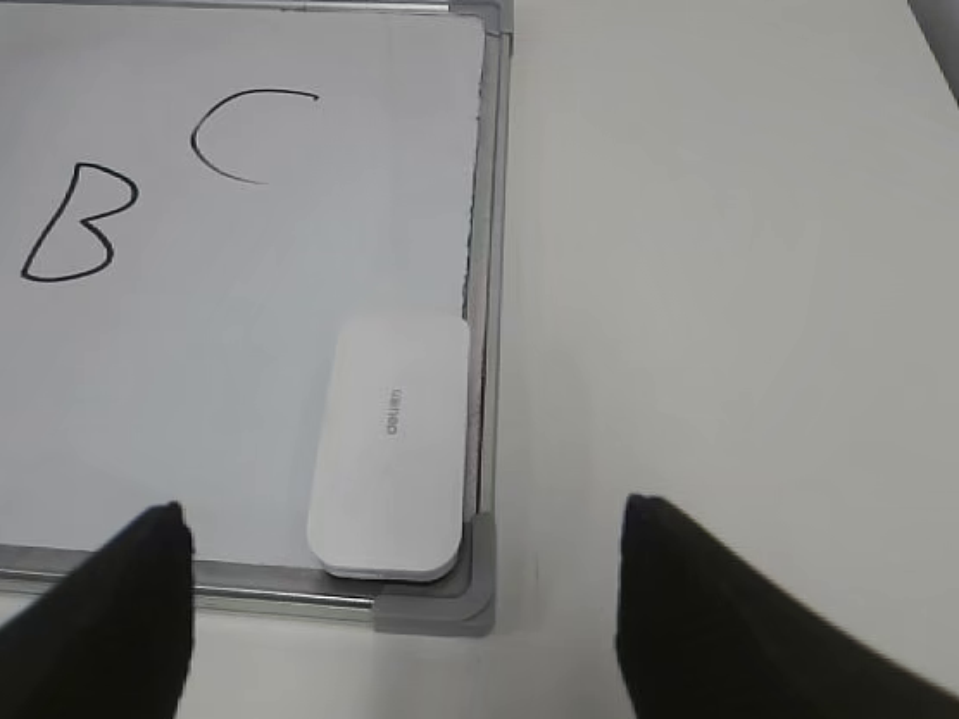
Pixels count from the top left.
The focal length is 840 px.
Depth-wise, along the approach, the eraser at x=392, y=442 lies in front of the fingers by 22 centimeters.
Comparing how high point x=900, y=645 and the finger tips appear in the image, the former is lower.
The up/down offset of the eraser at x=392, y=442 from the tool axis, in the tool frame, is 10 centimeters down.
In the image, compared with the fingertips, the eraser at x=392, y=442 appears higher.
